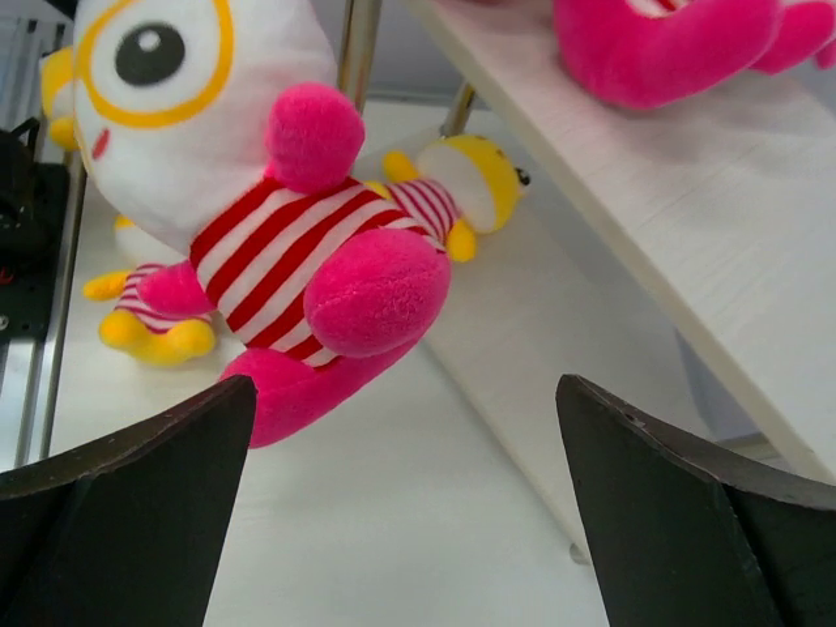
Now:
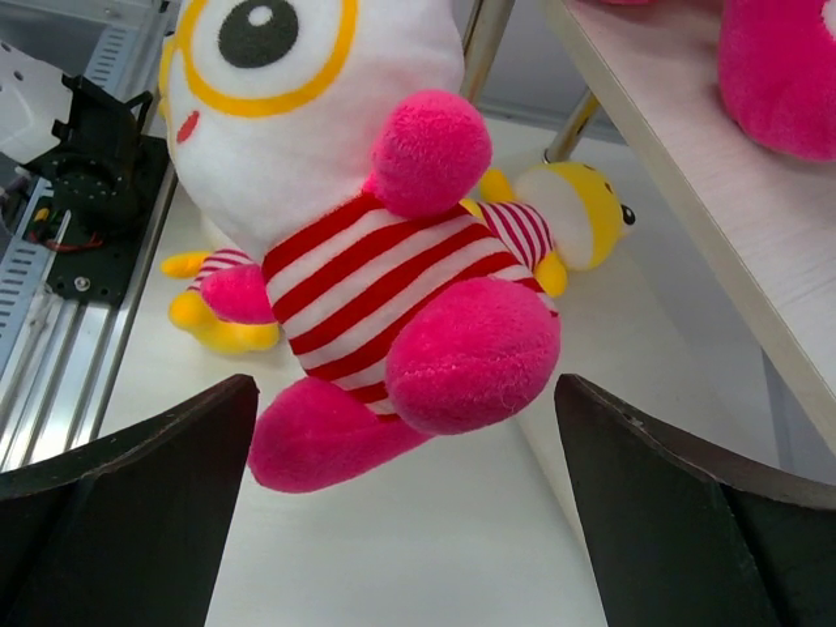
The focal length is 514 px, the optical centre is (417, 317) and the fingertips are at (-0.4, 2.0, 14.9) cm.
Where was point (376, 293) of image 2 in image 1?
[290, 258]
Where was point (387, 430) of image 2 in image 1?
[324, 378]
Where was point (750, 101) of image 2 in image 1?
[586, 65]
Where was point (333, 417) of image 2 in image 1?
[276, 374]
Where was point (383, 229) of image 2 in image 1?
[287, 205]
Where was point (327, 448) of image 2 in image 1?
[275, 401]
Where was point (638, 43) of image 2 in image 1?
[490, 25]
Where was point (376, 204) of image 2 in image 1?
[278, 185]
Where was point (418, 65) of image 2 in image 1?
[294, 66]
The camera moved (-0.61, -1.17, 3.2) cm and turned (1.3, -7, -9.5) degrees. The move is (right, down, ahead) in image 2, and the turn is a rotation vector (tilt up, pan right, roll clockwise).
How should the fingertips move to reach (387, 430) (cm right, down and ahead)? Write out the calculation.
Match in image 1: (324, 378)
Lens distortion: small
Without the rotation = (324, 378) rotated by (-1.3, 7, 9.5) degrees = (378, 378)
Disparity in y = 378 - 430 = -52 px
Pixels from centre = 378 - 317 = 61 px
Depth = (focal length × move down - pixels from centre × move ahead) / disparity = (514 × (-1.17) - 61 × 3.2) / (-52) = (-601.38 - 195.2) / (-52) = -796.58 / (-52) = 15.3 cm
Right of the camera = (x - centre x) × depth / focal length = (387 - 417) × 15.3 / 514 = -0.9 cm
Down from the camera = (y - centre y) × depth / focal length = (430 - 317) × 15.3 / 514 = 3.4 cm
From the fingertips = (right, down, depth) - fingertips = (-0.9, 3.4, 15.3) - (-0.4, 2.0, 14.9) = (-0.5, 1.4, 0.4) cm
Would the fingertips close on that exact spot? maybe
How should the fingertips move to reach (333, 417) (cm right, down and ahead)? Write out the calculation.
Match in image 1: (276, 374)
Lens distortion: small
Without the rotation = (276, 374) rotated by (-1.3, 7, 9.5) degrees = (333, 366)
Disparity in y = 366 - 417 = -51 px
Pixels from centre = 366 - 317 = 49 px
Depth = (focal length × move down - pixels from centre × move ahead) / disparity = (514 × (-1.17) - 49 × 3.2) / (-51) = (-601.38 - 156.8) / (-51) = -758.18 / (-51) = 14.9 cm
Right of the camera = (x - centre x) × depth / focal length = (333 - 417) × 14.9 / 514 = -2.4 cm
Down from the camera = (y - centre y) × depth / focal length = (417 - 317) × 14.9 / 514 = 2.9 cm
From the fingertips = (right, down, depth) - fingertips = (-2.4, 2.9, 14.9) - (-0.4, 2.0, 14.9) = (-2.0, 0.9, 0.0) cm
Would the fingertips close on that exact spot? maybe
